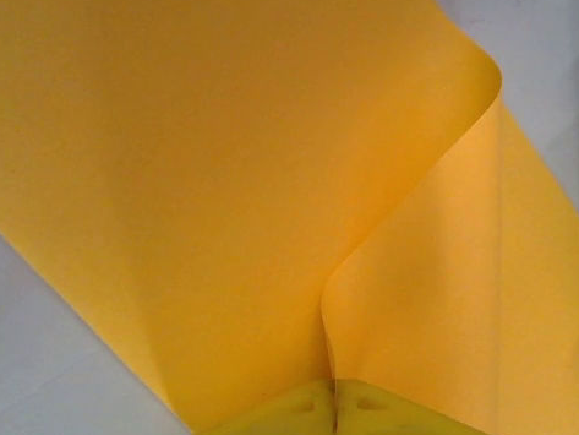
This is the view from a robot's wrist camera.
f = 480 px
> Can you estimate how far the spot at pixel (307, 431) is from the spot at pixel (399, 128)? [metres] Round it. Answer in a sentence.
In the real scene, the spot at pixel (399, 128) and the spot at pixel (307, 431) are separated by 0.07 metres, point to point.
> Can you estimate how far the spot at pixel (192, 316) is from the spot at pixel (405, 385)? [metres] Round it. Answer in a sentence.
In the real scene, the spot at pixel (405, 385) and the spot at pixel (192, 316) are separated by 0.05 metres, point to point.
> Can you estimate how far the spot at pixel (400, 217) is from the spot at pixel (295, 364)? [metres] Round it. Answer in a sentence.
In the real scene, the spot at pixel (295, 364) and the spot at pixel (400, 217) are separated by 0.04 metres, point to point.
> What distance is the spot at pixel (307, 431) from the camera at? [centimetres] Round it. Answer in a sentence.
The distance from the camera to the spot at pixel (307, 431) is 7 centimetres.
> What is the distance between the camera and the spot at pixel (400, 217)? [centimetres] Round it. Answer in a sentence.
Relative to the camera, the spot at pixel (400, 217) sits at a depth of 10 centimetres.
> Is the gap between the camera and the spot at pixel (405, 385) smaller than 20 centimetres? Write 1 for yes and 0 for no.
1
